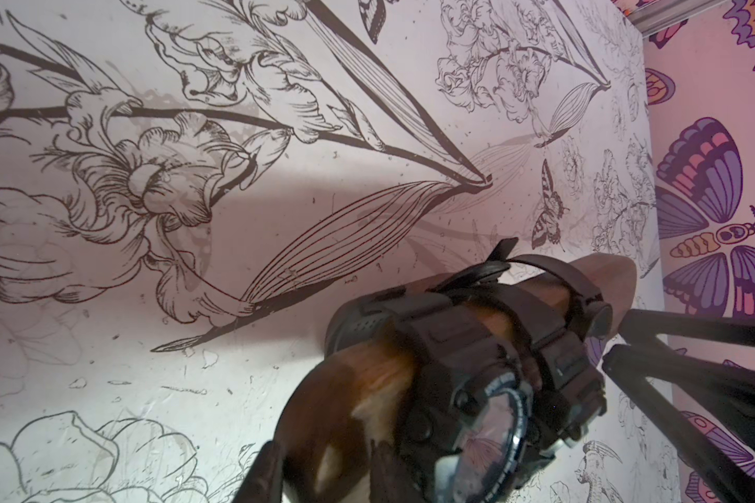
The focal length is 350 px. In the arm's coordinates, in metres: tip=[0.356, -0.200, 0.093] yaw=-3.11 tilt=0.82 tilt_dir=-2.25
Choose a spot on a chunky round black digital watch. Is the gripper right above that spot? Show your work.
Chunky round black digital watch: pixel (484, 426)
Going straight down, the gripper lands at: (330, 461)
Offset right in the picture: about 0.041 m
Offset up in the picture: about 0.006 m
Picture right, in the arm's axes = (cos(yaw), sin(yaw)) = (cos(-3.11), sin(-3.11)) = (-1.000, -0.032)
Picture up, in the arm's axes = (-sin(yaw), cos(yaw)) = (0.032, -1.000)
Move = offset right * picture right + offset up * picture up = 0.041 * (-1.000, -0.032) + 0.006 * (0.032, -1.000) = (-0.041, -0.007) m
New position = tip + move = (0.356, -0.200) + (-0.041, -0.007) = (0.315, -0.207) m
Length of the move = sqrt((-0.041)^2 + (-0.007)^2) = 0.042 m
Lined up (within 0.02 m)? 0.042 >= 0.02, so no
